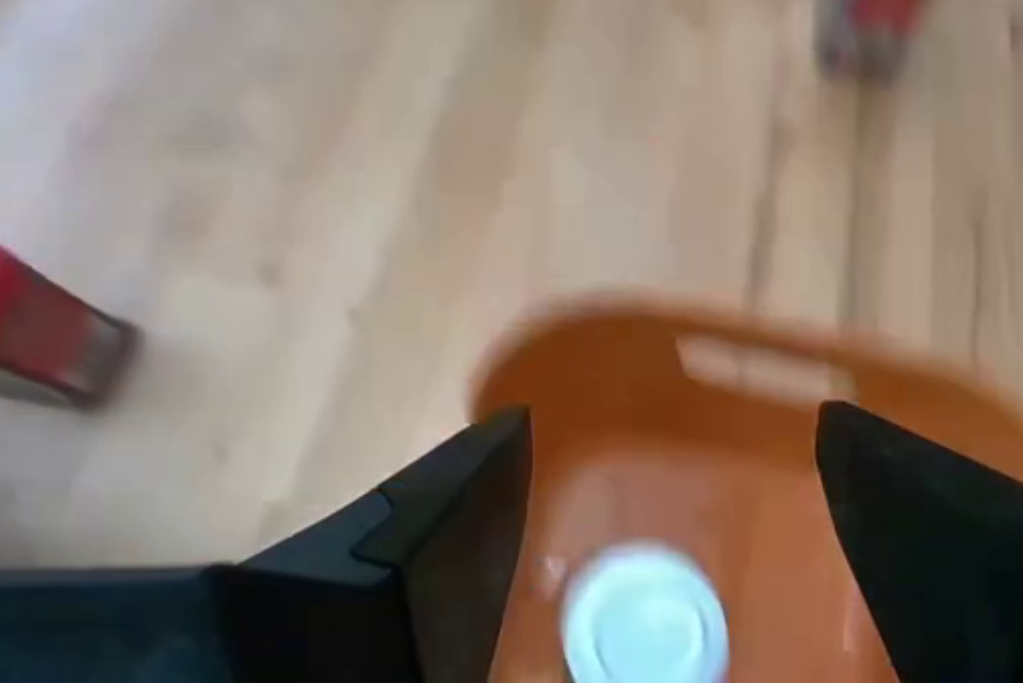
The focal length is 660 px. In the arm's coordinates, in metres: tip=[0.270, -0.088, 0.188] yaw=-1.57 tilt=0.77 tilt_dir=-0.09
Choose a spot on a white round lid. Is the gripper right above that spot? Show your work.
White round lid: pixel (643, 617)
Going straight down, the gripper lands at: (588, 550)
Offset right in the picture ≈ 0.009 m
Offset up in the picture ≈ -0.027 m
Picture right, in the arm's axes = (cos(yaw), sin(yaw)) = (cos(-1.57), sin(-1.57)) = (0.001, -1.000)
Picture up, in the arm's axes = (-sin(yaw), cos(yaw)) = (1.000, 0.001)
Move = offset right * picture right + offset up * picture up = 0.009 * (0.001, -1.000) + (-0.027) * (1.000, 0.001) = (-0.027, -0.009) m
Goal = tip + move = (0.270, -0.088) + (-0.027, -0.009) = (0.243, -0.097) m
Length of the move = sqrt((-0.027)^2 + (-0.009)^2) = 0.028 m
Lined up (within 0.02 m)? 0.028 >= 0.02, so no
